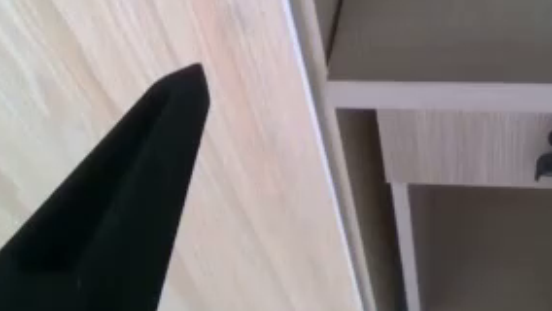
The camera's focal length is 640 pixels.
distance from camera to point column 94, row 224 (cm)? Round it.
10 centimetres.
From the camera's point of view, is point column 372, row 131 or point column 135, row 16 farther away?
Point column 372, row 131.
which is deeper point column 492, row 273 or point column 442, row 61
Point column 492, row 273.
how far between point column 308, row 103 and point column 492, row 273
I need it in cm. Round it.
57 centimetres.
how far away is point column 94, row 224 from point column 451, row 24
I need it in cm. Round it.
37 centimetres.
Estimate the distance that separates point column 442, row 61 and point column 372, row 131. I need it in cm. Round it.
14 centimetres.
